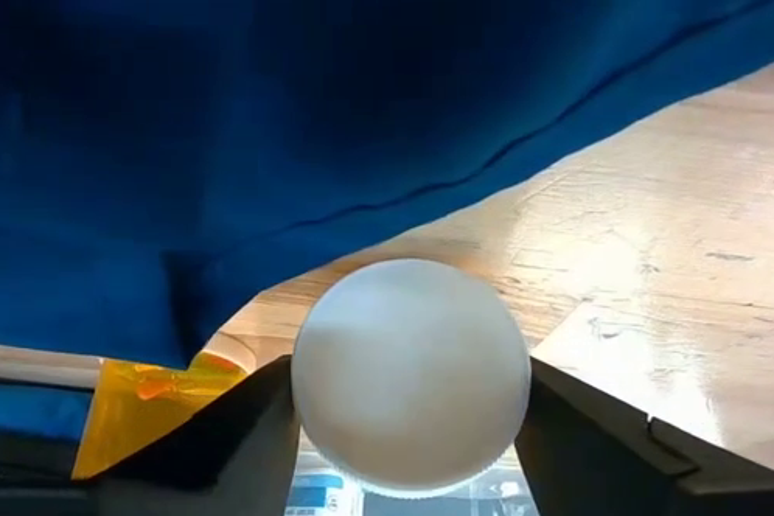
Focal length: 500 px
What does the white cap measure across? approximately 4 cm
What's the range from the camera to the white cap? approximately 9 cm
